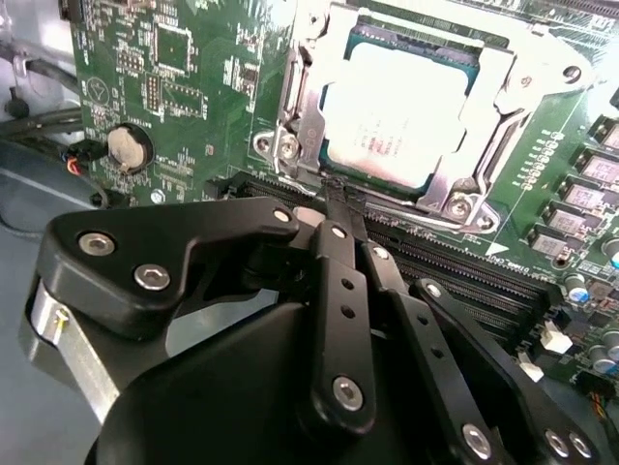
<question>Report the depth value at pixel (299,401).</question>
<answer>6.3 centimeters.</answer>
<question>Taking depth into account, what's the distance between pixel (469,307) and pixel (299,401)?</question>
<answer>12.5 centimeters.</answer>
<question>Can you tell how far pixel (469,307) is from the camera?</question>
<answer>16.6 centimeters.</answer>
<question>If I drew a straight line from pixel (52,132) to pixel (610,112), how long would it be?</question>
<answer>25.3 centimeters.</answer>
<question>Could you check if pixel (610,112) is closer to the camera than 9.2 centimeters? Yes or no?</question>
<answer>No.</answer>
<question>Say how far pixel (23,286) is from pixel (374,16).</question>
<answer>17.1 centimeters.</answer>
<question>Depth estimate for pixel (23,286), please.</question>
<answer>15.8 centimeters.</answer>
